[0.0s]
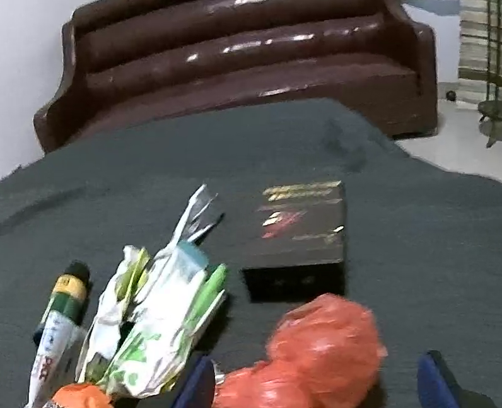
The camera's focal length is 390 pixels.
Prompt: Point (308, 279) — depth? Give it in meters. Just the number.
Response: 0.197

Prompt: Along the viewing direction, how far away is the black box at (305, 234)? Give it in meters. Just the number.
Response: 0.214

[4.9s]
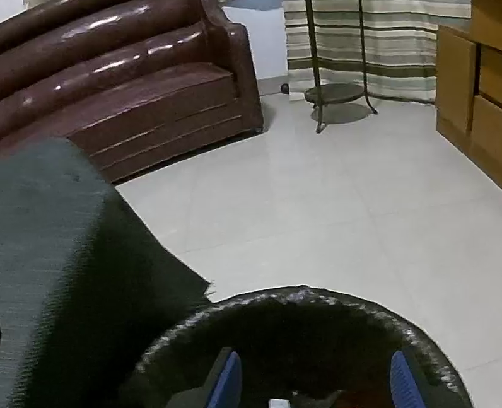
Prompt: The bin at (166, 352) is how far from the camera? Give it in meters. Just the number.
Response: 0.269

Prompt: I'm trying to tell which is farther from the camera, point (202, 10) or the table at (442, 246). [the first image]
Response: point (202, 10)

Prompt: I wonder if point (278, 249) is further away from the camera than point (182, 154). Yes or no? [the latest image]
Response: no

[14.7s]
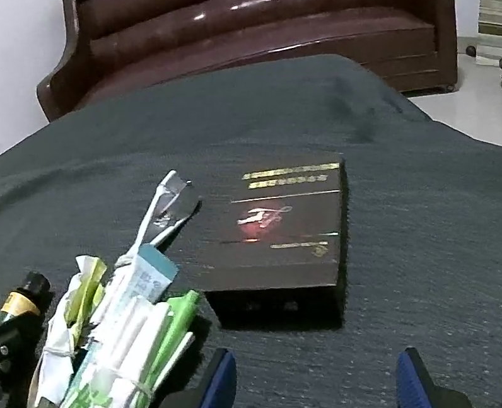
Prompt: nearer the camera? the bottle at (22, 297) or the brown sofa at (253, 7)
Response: bottle

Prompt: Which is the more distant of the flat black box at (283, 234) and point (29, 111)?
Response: point (29, 111)

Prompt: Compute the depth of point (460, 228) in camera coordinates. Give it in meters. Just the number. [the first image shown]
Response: 0.220

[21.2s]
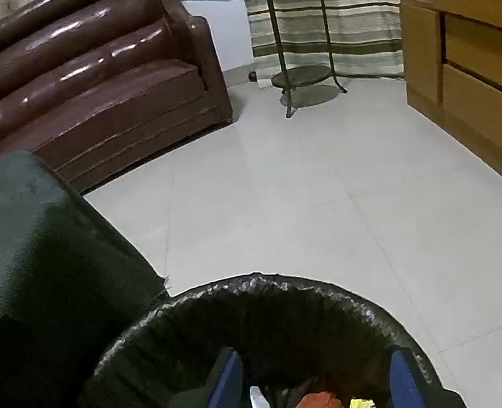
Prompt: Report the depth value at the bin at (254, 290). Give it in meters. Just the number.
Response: 0.277

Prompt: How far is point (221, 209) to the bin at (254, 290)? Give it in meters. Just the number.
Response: 0.995

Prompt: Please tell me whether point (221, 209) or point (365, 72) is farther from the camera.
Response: point (365, 72)

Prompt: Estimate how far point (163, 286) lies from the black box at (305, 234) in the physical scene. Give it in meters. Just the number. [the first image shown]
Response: 0.085

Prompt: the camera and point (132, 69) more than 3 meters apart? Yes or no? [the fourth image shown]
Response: no

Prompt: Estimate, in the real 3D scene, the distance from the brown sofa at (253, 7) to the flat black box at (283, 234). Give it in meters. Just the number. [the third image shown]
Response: 1.865

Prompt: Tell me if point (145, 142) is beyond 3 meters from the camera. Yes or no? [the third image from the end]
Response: no

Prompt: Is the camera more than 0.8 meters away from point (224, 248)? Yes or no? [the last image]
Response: yes

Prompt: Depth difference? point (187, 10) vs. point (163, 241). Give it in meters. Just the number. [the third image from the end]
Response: 0.639

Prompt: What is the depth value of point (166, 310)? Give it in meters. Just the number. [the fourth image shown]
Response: 0.279

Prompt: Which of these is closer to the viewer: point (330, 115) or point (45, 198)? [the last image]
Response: point (45, 198)

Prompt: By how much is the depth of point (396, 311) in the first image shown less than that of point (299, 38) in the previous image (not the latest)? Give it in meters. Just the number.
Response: 1.337

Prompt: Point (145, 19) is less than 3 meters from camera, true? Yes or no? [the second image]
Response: yes

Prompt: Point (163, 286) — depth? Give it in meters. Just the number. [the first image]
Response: 0.215

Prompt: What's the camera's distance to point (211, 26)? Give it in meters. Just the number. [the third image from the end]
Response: 1.767

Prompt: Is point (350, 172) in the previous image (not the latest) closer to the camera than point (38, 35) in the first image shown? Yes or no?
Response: yes

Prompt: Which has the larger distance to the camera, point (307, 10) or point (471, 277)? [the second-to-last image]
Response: point (307, 10)

